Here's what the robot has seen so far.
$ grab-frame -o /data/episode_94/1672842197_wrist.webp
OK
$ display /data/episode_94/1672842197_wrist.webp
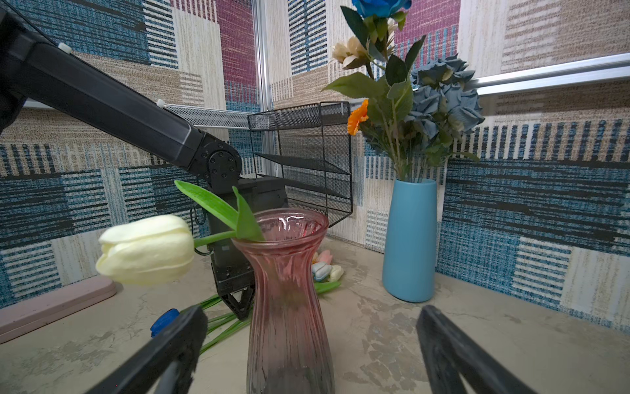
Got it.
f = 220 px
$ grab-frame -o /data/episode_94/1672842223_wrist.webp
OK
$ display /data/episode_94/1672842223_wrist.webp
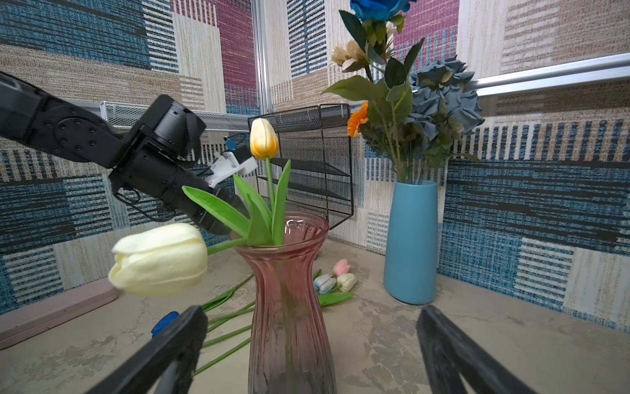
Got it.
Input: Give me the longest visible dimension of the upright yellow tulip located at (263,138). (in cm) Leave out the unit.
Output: 4.7
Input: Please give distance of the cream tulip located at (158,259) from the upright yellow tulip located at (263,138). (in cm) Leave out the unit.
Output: 17.5
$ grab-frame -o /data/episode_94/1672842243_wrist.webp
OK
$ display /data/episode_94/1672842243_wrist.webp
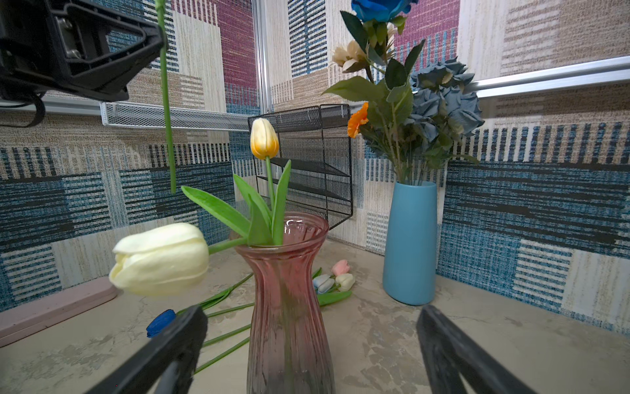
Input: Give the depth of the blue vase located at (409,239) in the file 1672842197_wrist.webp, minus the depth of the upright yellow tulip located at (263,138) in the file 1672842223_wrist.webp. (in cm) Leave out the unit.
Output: 15.0
